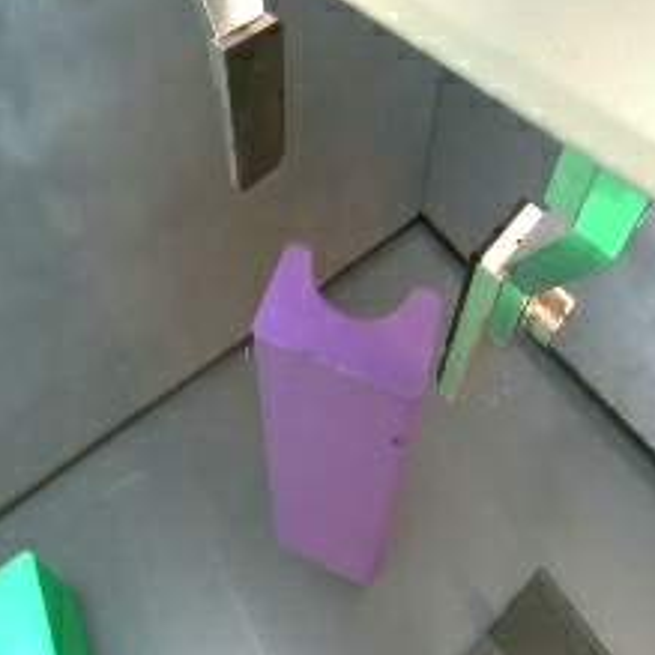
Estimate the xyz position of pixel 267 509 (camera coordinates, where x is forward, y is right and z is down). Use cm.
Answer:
(28.2, -3.7, 8.4)

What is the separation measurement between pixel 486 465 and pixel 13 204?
30.9 cm

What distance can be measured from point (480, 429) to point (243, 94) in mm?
239

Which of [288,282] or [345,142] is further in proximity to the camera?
[345,142]

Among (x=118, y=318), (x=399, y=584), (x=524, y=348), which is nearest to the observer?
(x=399, y=584)

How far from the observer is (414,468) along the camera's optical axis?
29.9 centimetres

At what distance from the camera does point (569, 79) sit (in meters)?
0.07

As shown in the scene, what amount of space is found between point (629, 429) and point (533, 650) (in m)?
0.15

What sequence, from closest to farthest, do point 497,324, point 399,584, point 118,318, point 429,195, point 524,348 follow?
point 497,324
point 399,584
point 118,318
point 524,348
point 429,195

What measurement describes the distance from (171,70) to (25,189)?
10.4 cm

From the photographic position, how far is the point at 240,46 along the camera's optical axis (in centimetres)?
13.1

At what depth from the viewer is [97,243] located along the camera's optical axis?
11.28 inches

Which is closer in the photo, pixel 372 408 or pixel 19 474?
pixel 372 408

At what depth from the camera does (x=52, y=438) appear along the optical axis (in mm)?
280

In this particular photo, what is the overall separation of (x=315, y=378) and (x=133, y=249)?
0.19 meters

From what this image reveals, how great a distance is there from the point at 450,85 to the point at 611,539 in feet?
0.90

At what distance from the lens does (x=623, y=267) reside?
312 mm

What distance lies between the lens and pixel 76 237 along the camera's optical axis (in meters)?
0.28

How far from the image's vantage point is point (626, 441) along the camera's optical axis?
1.028 feet

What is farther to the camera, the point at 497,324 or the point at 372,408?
the point at 372,408

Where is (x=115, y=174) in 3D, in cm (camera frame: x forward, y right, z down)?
(28.9, -13.2, -7.1)

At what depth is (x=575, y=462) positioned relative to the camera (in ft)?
1.00

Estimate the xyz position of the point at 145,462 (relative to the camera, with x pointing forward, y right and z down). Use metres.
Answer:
(0.295, -0.117, 0.065)
